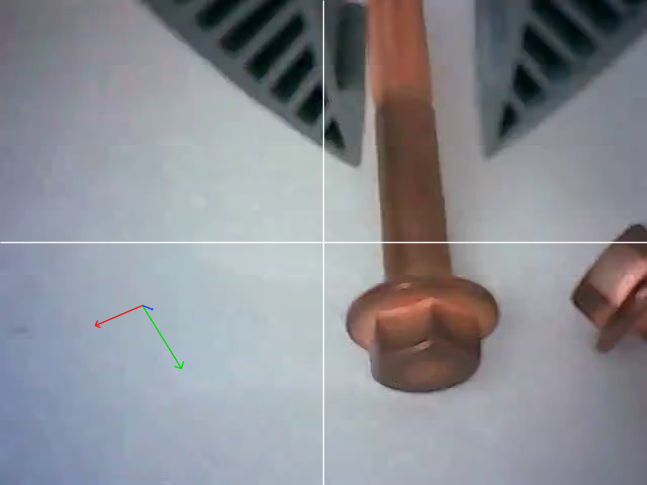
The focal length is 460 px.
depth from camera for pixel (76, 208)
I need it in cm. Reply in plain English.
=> It's about 17.0 cm away.
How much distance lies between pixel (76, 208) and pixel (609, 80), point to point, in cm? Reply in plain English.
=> Roughly 18.8 cm in a straight line.
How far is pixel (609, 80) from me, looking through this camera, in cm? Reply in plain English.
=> 14.5 cm.
